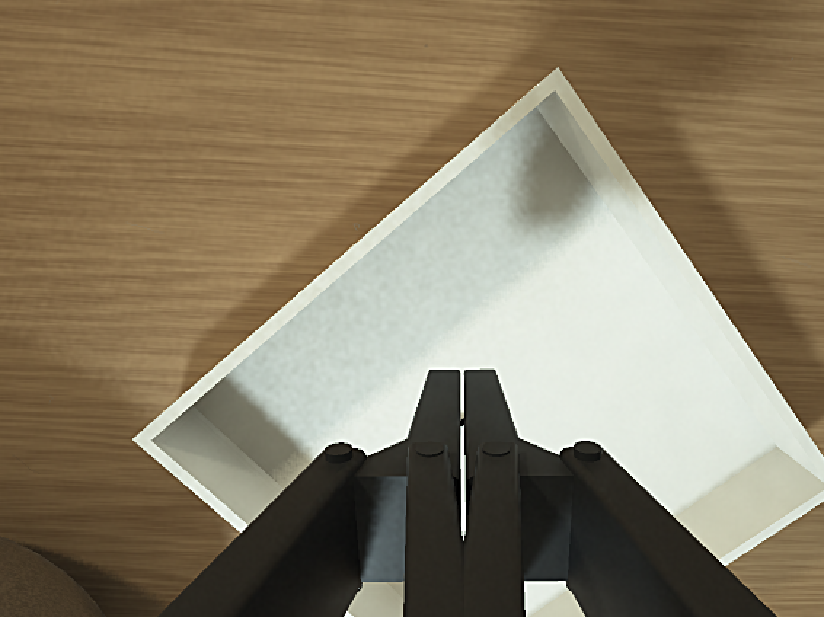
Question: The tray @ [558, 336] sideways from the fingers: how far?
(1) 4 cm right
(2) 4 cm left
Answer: 1

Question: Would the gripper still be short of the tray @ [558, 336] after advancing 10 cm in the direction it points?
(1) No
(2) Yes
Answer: 1

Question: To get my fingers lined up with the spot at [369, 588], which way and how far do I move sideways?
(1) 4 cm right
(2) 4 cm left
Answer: 2

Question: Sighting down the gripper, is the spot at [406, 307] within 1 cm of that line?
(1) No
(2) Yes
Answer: 1

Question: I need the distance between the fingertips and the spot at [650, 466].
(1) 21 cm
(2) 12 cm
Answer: 2

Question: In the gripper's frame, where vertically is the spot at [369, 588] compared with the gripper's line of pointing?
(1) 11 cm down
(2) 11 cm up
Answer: 1

